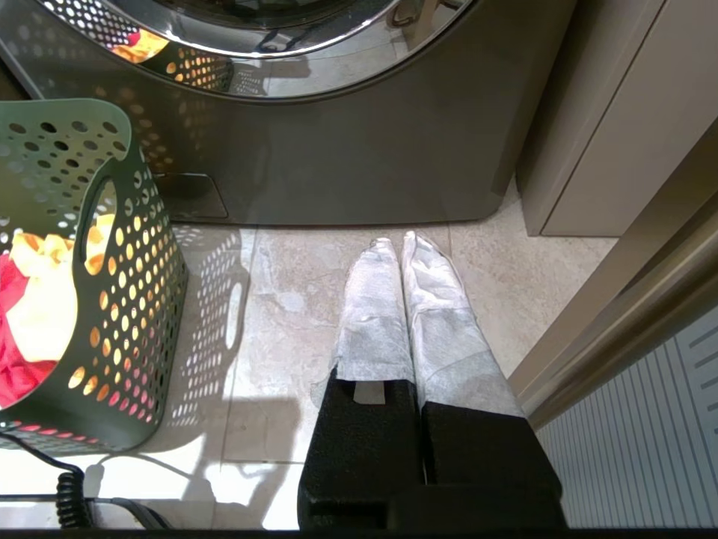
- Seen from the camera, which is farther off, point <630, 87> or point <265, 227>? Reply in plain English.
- As for point <630, 87> and point <265, 227>, the farther away is point <265, 227>.
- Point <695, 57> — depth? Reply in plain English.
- Point <695, 57> is at a depth of 51.1cm.
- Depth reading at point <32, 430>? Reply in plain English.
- The z-distance from the camera to point <32, 430> is 47.3cm.
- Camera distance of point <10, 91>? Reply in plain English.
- The depth at point <10, 91> is 66.3cm.
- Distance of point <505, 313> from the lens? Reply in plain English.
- The depth at point <505, 313> is 76.4cm.
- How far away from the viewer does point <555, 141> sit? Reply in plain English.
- As far as I can tell, point <555, 141> is 68.6cm from the camera.
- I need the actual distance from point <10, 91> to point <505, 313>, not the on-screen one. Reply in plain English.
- distance from point <10, 91> to point <505, 313> is roughly 78.9cm
